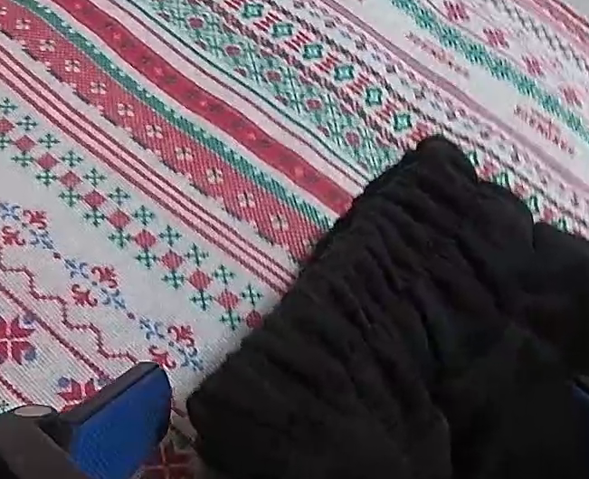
Need depth of the point at 424,119 from the camera. Measure in centimeters.
29.8 centimetres
Measure the point at 43,119 to the point at 172,259, straight line. Measure in centimeters.
7.0 centimetres
Give me the range from the camera to the point at 190,202. Measure in centimeters.
22.5 centimetres
Estimate how far the point at 343,83 lies from the point at 547,162 in the physical scene. Measure in centimeters.
11.0 centimetres
How distant is the point at 190,202 from the point at 424,119? Measure in centimeters.
12.6 centimetres
the depth at the point at 43,119? Measure in centimeters.
22.2 centimetres
